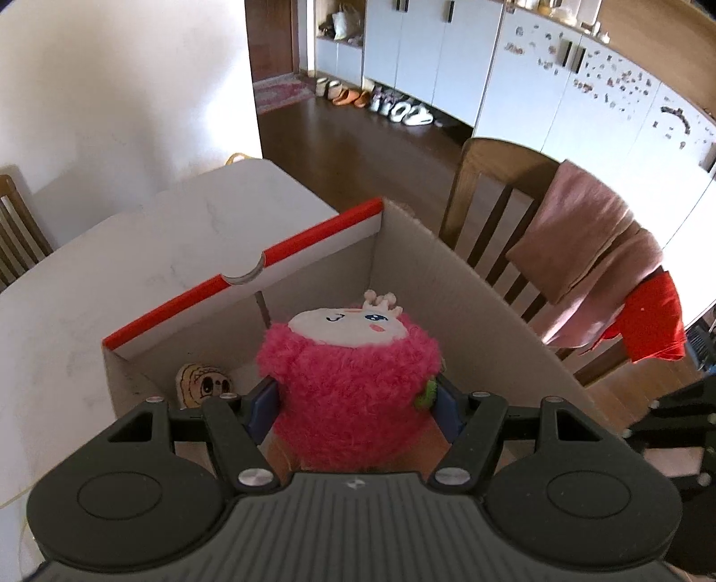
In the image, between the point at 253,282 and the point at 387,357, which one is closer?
the point at 387,357

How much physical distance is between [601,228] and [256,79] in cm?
288.4

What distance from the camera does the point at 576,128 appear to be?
46.31 inches

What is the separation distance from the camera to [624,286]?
0.37m

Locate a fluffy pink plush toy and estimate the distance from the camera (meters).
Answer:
(354, 381), 0.120 meters

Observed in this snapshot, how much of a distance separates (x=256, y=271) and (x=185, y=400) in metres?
0.11

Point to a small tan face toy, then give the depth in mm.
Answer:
(204, 385), 213 mm

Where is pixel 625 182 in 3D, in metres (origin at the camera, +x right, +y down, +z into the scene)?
(1.264, -0.543, 1.113)

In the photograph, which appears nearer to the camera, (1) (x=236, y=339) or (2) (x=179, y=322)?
(2) (x=179, y=322)

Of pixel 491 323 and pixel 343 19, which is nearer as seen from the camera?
pixel 491 323

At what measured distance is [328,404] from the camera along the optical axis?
0.12m

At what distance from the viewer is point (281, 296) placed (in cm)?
23.0

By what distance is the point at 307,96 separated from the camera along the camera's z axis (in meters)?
2.19

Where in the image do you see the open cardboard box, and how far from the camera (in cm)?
(470, 296), 20.0 cm

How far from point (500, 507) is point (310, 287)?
20.8 centimetres

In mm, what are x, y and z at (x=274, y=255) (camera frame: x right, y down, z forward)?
(-48, -26, 197)

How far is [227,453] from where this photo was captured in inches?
2.63

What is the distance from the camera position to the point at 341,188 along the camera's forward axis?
1.55m

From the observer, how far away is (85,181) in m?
0.77

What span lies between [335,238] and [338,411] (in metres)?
0.13

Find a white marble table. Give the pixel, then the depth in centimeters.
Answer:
(134, 269), 31.7 centimeters
